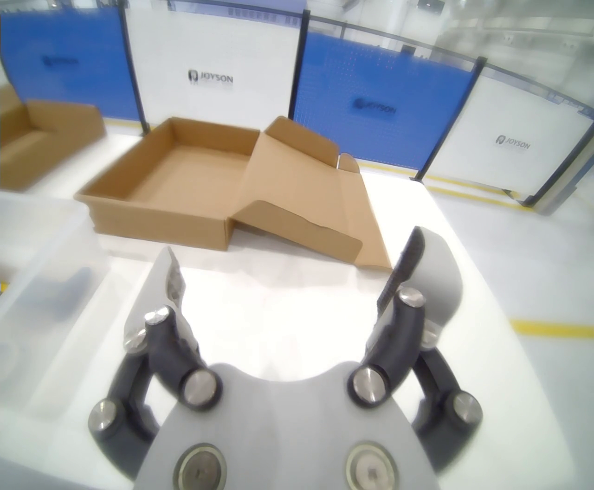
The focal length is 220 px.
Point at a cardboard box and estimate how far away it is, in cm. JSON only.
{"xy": [190, 179], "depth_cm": 45.6}
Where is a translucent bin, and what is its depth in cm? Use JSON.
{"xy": [52, 257], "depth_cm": 19.9}
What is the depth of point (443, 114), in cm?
204.2
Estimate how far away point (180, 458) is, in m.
0.048
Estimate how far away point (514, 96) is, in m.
1.859
